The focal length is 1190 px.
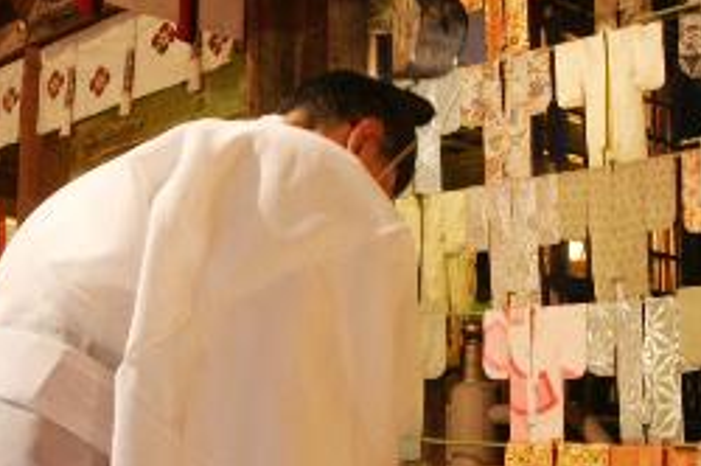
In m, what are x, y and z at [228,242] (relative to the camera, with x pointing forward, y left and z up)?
(1.78, 0.18, -0.02)

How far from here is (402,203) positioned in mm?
6365

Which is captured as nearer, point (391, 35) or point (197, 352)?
point (197, 352)

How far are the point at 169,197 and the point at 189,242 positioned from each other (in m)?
0.08

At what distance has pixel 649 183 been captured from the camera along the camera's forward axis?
5366mm

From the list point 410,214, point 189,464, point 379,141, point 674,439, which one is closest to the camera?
point 189,464

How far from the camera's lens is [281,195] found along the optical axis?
6.04 feet

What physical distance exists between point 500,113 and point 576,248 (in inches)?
97.3

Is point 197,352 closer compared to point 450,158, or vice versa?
point 197,352

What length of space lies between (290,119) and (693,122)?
4.96 metres

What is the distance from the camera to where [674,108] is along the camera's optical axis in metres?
6.51

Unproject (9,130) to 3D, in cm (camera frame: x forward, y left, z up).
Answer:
(966, 276, 83)

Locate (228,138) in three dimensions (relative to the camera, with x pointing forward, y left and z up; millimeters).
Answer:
(1865, 191, 147)

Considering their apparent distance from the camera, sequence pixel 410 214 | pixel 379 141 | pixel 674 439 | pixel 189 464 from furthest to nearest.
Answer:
pixel 410 214 > pixel 674 439 > pixel 379 141 > pixel 189 464

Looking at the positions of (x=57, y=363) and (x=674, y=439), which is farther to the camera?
(x=674, y=439)

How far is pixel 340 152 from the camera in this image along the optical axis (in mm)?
1965

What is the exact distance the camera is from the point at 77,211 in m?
1.86

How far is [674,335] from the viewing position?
5.19m

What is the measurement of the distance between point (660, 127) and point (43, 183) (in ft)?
19.3

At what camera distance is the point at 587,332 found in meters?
5.48

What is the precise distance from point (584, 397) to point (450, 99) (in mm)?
1730

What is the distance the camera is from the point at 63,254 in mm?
1805

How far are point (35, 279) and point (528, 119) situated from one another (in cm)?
441
